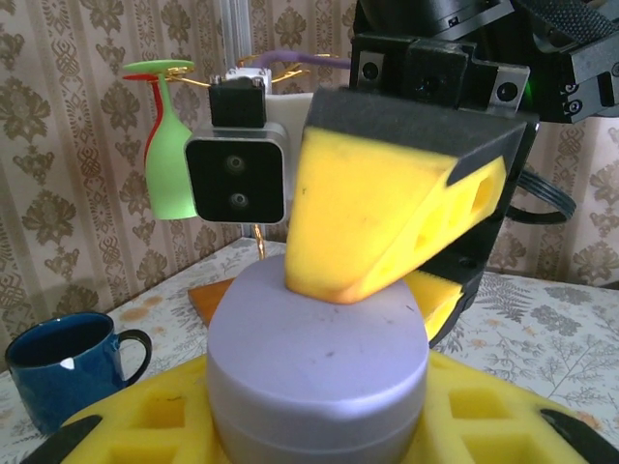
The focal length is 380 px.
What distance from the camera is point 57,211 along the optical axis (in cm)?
49.9

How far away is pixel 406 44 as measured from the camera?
0.387 ft

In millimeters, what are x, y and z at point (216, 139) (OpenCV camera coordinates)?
(-39, -38, 152)

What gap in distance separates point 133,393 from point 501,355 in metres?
0.471

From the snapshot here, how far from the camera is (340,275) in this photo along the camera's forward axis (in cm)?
7.2

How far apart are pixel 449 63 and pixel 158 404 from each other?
114 mm

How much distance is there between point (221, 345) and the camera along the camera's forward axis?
0.060 m

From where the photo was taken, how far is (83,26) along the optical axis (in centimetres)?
50.4

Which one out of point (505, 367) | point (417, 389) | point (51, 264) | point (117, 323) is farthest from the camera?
point (117, 323)

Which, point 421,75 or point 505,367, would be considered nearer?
point 421,75

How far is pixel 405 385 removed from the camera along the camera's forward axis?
0.182 ft

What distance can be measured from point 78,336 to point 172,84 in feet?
1.463

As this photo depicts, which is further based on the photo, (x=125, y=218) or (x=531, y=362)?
(x=125, y=218)

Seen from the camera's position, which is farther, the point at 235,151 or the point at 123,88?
the point at 123,88

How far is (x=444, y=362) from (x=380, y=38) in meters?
0.101

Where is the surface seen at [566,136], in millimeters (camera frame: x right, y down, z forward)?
(403, -152, 593)

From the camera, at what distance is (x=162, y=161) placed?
419mm

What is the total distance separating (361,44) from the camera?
0.413 ft

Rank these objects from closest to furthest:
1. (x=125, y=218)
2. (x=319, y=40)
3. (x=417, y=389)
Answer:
(x=417, y=389)
(x=125, y=218)
(x=319, y=40)

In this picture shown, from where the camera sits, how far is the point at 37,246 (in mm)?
481

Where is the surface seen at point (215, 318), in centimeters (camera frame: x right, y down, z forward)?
(-1.7, 1.5, 6.6)

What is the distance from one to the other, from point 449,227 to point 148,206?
631 mm
